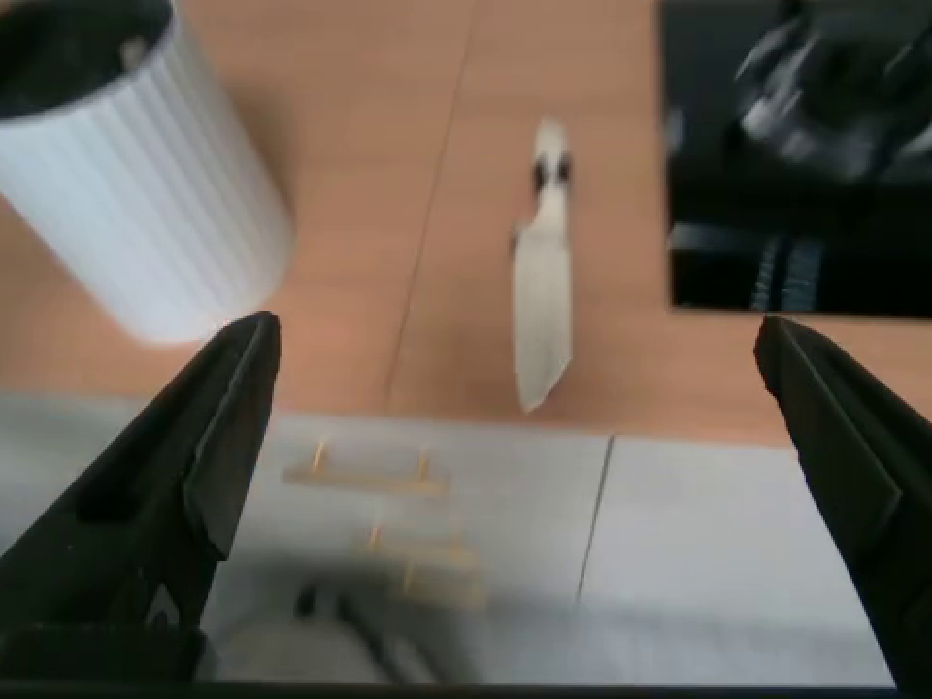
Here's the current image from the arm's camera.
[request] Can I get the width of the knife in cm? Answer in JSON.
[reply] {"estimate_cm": 4.4}
